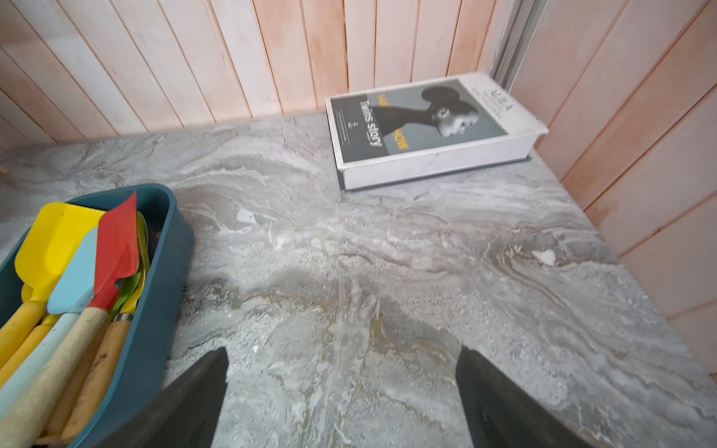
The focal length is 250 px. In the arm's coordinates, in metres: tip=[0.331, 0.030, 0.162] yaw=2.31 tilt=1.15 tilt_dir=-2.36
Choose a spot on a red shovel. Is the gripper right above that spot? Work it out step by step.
Red shovel: at (115, 246)
Where the gripper would land: (364, 406)
Gap right in the image ≈ -0.251 m
Gap up in the image ≈ 0.124 m
Image right, in the arm's axes = (cos(yaw), sin(yaw)) = (cos(2.31), sin(2.31)) = (-0.674, 0.739)
Image up, in the arm's axes = (-sin(yaw), cos(yaw)) = (-0.739, -0.674)
Move = gap right · image right + gap up · image up = -0.251 · (-0.674, 0.739) + 0.124 · (-0.739, -0.674) = (0.078, -0.269) m
New position = tip + move = (0.331, 0.030) + (0.078, -0.269) = (0.409, -0.239) m
Distance to move = √(0.078² + (-0.269)²) = 0.280 m
Lined up (within 0.02 m)? 0.280 ≥ 0.02, so no
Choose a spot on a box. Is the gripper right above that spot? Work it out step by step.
Box: at (427, 128)
Where the gripper would land: (364, 406)
Gap right in the image ≈ 0.102 m
Gap up in the image ≈ 0.295 m
Image right, in the arm's axes = (cos(yaw), sin(yaw)) = (cos(2.31), sin(2.31)) = (-0.674, 0.739)
Image up, in the arm's axes = (-sin(yaw), cos(yaw)) = (-0.739, -0.674)
Move = gap right · image right + gap up · image up = 0.102 · (-0.674, 0.739) + 0.295 · (-0.739, -0.674) = (-0.287, -0.123) m
New position = tip + move = (0.331, 0.030) + (-0.287, -0.123) = (0.044, -0.093) m
Distance to move = √((-0.287)² + (-0.123)²) = 0.312 m
Lined up (within 0.02 m)? 0.312 ≥ 0.02, so no
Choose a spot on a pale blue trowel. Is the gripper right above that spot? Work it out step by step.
Pale blue trowel: at (73, 293)
Where the gripper would land: (364, 406)
Gap right in the image ≈ -0.288 m
Gap up in the image ≈ 0.085 m
Image right, in the arm's axes = (cos(yaw), sin(yaw)) = (cos(2.31), sin(2.31)) = (-0.674, 0.739)
Image up, in the arm's axes = (-sin(yaw), cos(yaw)) = (-0.739, -0.674)
Move = gap right · image right + gap up · image up = -0.288 · (-0.674, 0.739) + 0.085 · (-0.739, -0.674) = (0.131, -0.270) m
New position = tip + move = (0.331, 0.030) + (0.131, -0.270) = (0.462, -0.240) m
Distance to move = √(0.131² + (-0.270)²) = 0.300 m
Lined up (within 0.02 m)? 0.300 ≥ 0.02, so no
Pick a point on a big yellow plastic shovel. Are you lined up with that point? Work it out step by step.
Big yellow plastic shovel: at (63, 224)
Where the gripper would land: (364, 406)
Gap right in the image ≈ -0.332 m
Gap up in the image ≈ 0.154 m
Image right, in the arm's axes = (cos(yaw), sin(yaw)) = (cos(2.31), sin(2.31)) = (-0.674, 0.739)
Image up, in the arm's axes = (-sin(yaw), cos(yaw)) = (-0.739, -0.674)
Move = gap right · image right + gap up · image up = -0.332 · (-0.674, 0.739) + 0.154 · (-0.739, -0.674) = (0.110, -0.349) m
New position = tip + move = (0.331, 0.030) + (0.110, -0.349) = (0.441, -0.319) m
Distance to move = √(0.110² + (-0.349)²) = 0.366 m
Lined up (within 0.02 m)? 0.366 ≥ 0.02, so no
